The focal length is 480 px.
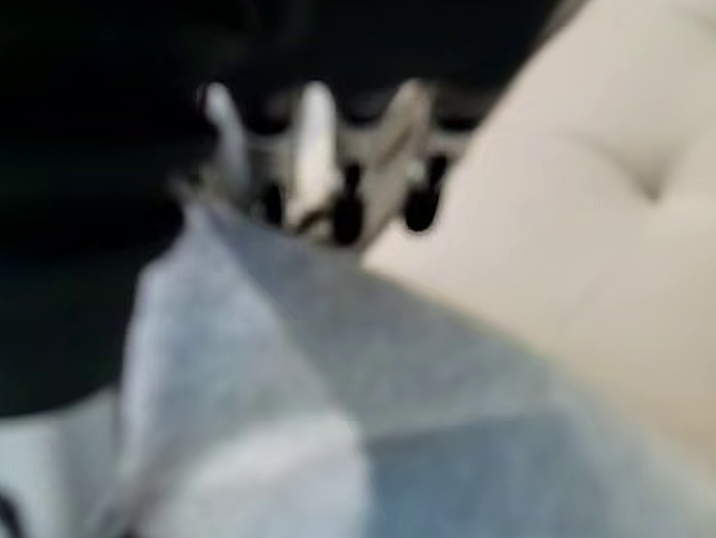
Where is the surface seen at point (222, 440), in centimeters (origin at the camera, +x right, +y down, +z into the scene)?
(-3.3, 4.2, 11.4)

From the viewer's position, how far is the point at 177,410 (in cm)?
11.6

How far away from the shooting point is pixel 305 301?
0.134 metres

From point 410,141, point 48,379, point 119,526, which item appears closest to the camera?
point 48,379

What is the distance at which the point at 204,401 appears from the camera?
0.118 metres

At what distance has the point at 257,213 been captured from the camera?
0.165m

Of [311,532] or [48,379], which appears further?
[311,532]

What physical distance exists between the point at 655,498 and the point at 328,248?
0.361 feet

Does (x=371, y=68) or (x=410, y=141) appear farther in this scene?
(x=410, y=141)

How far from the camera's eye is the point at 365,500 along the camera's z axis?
0.110m

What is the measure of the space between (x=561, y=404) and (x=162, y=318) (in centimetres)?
10.8

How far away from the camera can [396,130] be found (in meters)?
0.139

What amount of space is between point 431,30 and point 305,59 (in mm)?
20

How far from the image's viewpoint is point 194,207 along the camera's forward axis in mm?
139

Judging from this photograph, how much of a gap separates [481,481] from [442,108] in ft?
0.288

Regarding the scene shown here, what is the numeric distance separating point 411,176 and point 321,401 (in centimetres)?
7.4

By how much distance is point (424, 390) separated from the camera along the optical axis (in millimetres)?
126

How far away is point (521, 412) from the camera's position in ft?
0.415

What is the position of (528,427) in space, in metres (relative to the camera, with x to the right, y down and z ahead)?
(0.043, 0.041, 0.124)

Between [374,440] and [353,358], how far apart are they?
2.2 cm

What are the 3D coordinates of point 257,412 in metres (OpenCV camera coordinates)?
(-0.025, 0.036, 0.118)

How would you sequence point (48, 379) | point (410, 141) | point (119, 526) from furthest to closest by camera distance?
point (410, 141) → point (119, 526) → point (48, 379)
